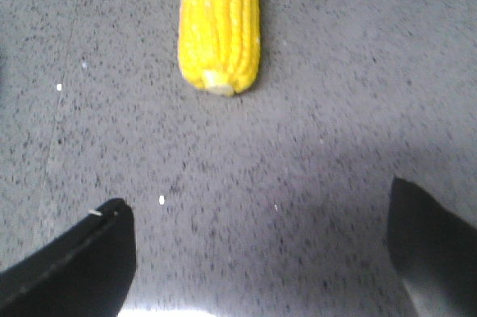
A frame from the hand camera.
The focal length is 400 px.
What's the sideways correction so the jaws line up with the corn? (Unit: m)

Probably 0.025 metres left.

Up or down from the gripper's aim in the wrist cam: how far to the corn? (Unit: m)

The corn is 0.036 metres up.

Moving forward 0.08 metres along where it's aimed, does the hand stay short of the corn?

yes

